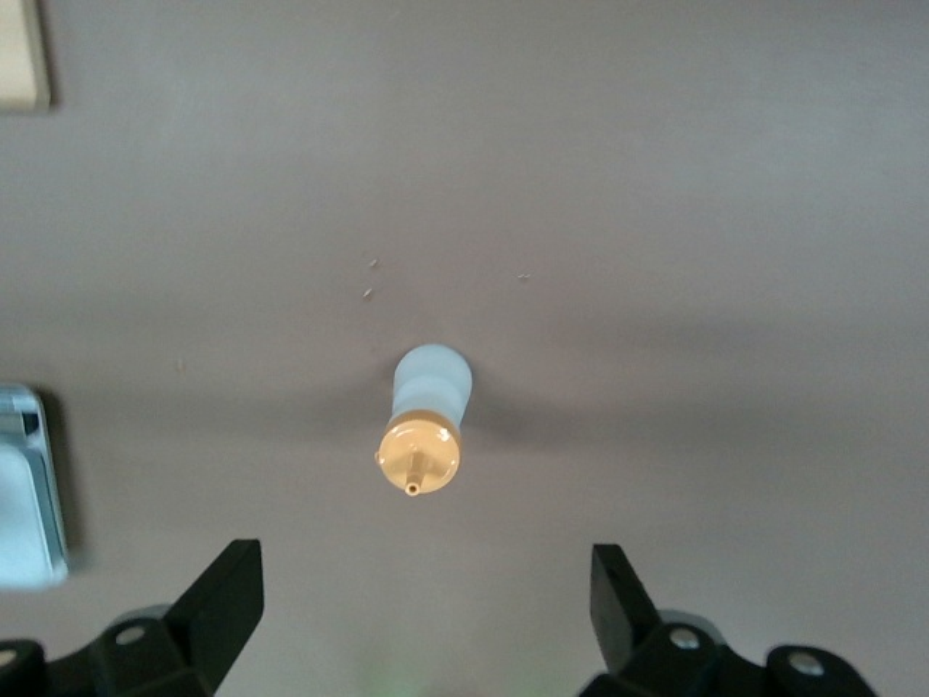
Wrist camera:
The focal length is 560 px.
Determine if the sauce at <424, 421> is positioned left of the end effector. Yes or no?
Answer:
Yes.
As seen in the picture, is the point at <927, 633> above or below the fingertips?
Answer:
In the picture, the point at <927, 633> is below the fingertips.
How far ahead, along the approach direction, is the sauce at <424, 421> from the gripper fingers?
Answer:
That'd be 20.8 cm.
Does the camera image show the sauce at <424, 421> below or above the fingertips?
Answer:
The sauce at <424, 421> appears above the fingertips in the camera image.
